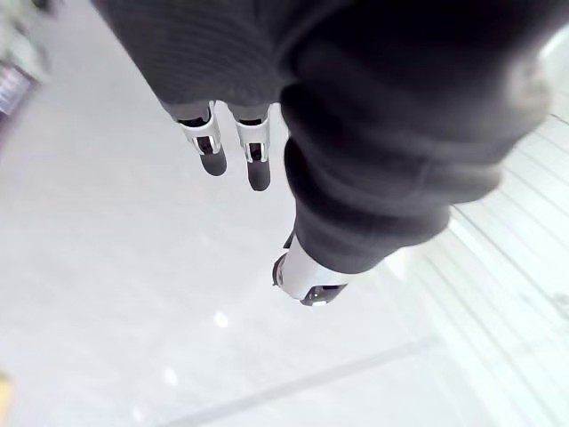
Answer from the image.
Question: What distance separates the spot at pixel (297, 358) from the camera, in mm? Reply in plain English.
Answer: Looking through the camera, the spot at pixel (297, 358) is about 654 millimeters away.

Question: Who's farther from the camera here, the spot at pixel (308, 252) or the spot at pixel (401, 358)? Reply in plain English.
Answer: In terms of distance to the camera, between the spot at pixel (308, 252) and the spot at pixel (401, 358) the larger belongs to the spot at pixel (401, 358).

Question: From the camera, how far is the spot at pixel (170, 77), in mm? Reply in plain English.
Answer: The distance between the lens and the spot at pixel (170, 77) is 73 millimeters.

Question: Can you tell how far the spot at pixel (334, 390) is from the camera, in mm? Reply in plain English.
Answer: Looking through the camera, the spot at pixel (334, 390) is about 663 millimeters away.

